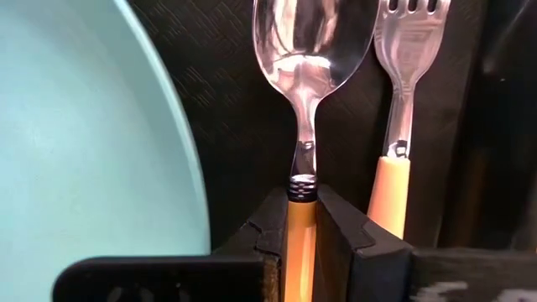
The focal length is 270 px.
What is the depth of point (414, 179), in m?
0.107
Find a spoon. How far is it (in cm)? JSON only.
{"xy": [312, 33], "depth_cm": 9.2}
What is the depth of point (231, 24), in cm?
10.0
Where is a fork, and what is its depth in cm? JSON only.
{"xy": [409, 28], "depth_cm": 9.0}
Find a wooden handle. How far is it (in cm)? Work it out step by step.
Location: (387, 212)
Edges: (372, 195), (406, 198)
Span in pixels = √((406 − 372)² + (198 − 195)²) = 34 px
Real span ≈ 1.2 cm
Depth = focal length × real span ÷ span in pixels = 270 × 1.2 ÷ 34 = 9.5 cm
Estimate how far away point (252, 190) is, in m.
0.114
